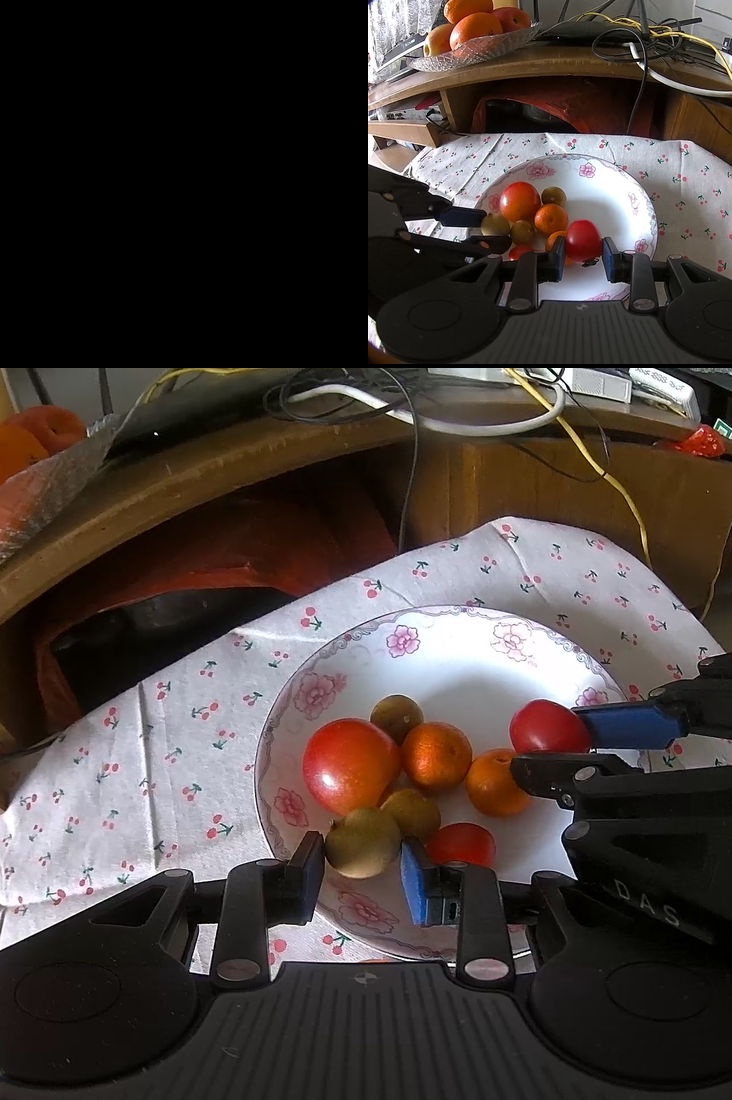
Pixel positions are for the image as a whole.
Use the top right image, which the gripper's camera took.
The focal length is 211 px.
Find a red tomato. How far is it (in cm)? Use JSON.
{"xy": [583, 241], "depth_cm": 13.6}
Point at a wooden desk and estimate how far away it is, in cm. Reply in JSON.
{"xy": [580, 67], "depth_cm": 22.6}
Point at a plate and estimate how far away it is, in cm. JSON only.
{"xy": [648, 205], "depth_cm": 19.4}
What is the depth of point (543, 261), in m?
0.100
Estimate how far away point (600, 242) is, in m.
0.139
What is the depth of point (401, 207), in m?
0.106
